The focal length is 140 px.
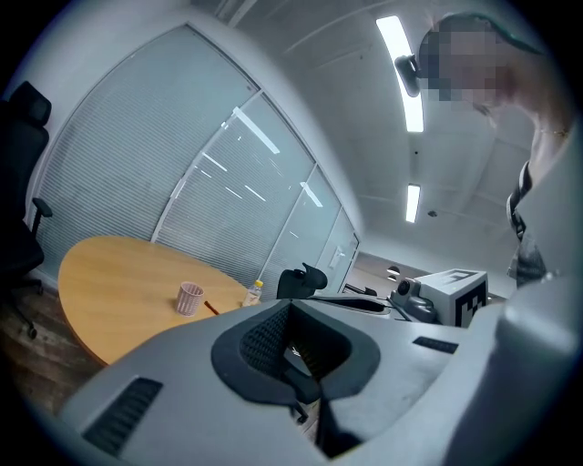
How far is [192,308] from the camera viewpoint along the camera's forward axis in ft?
1.258

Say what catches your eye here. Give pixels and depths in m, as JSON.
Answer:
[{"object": "cup", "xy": [189, 298], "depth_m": 0.374}]

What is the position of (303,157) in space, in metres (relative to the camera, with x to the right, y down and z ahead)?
(0.164, -0.951, 1.589)

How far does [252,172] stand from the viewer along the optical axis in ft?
3.919

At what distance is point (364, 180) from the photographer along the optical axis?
9.817 feet

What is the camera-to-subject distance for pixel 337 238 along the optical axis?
2723 mm

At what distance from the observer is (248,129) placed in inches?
40.97

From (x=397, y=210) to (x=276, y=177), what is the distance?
3444mm

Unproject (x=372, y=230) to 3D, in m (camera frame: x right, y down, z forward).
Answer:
(2.588, -0.095, 4.005)

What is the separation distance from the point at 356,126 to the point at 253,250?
8.585 feet

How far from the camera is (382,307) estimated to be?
0.442 feet

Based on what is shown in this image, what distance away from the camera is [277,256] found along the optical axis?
65.42 inches

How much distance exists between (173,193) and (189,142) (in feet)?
1.294

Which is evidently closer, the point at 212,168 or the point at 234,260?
the point at 212,168

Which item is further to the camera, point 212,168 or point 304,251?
point 304,251

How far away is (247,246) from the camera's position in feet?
4.406

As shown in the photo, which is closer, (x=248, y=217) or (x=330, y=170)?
(x=248, y=217)

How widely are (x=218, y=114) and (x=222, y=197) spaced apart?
2.329 feet
